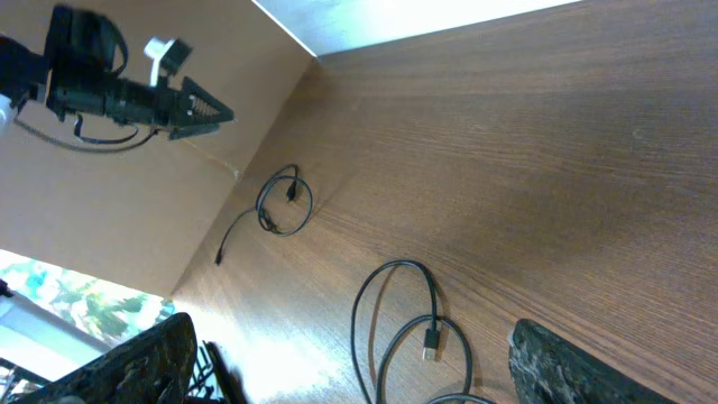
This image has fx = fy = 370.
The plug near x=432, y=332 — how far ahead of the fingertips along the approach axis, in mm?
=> 230 mm.
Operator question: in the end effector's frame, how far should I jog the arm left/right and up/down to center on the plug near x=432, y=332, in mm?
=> 82 mm to the right, 223 mm down.
